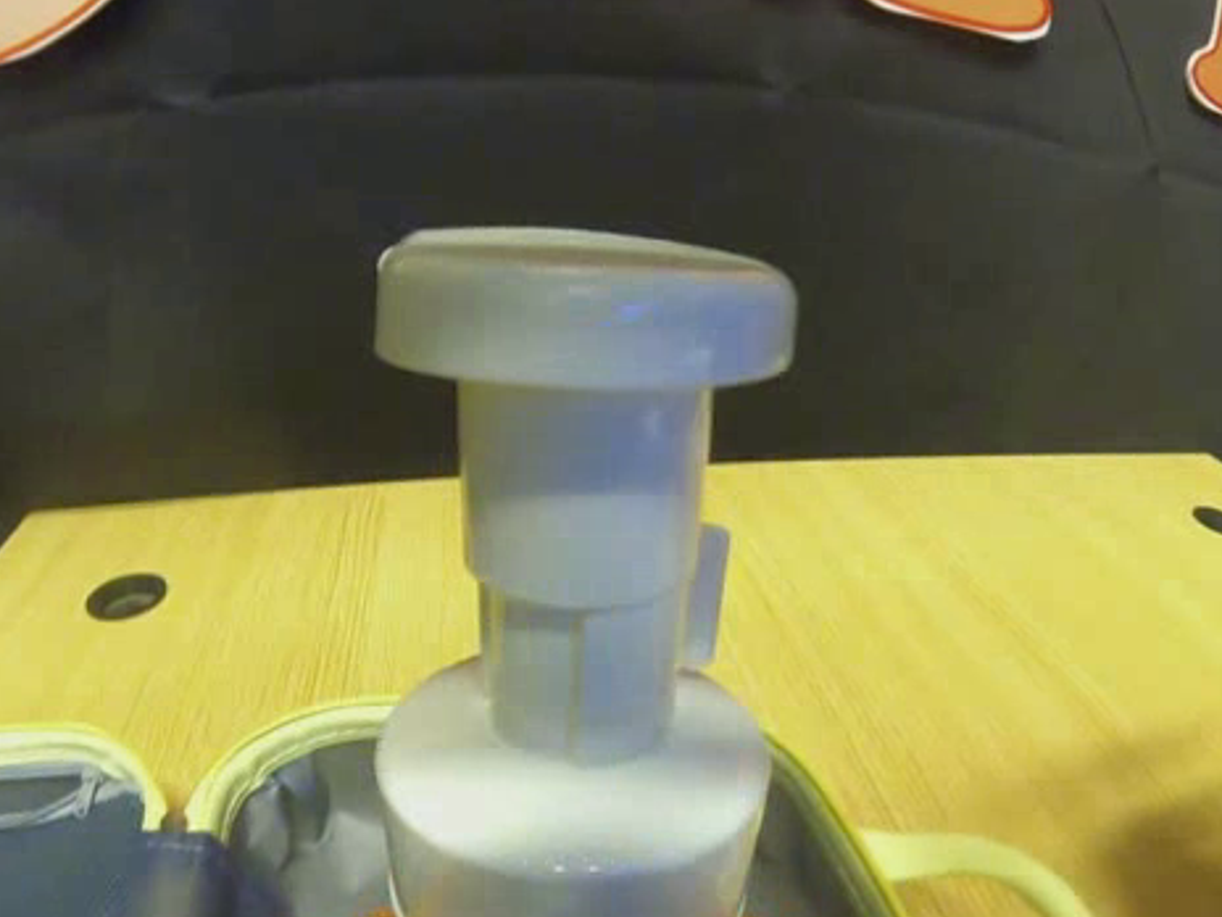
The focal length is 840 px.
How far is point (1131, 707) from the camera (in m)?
0.401
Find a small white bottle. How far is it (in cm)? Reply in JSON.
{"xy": [575, 760], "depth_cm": 9.3}
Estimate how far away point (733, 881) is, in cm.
9.7
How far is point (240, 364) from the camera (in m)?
0.526
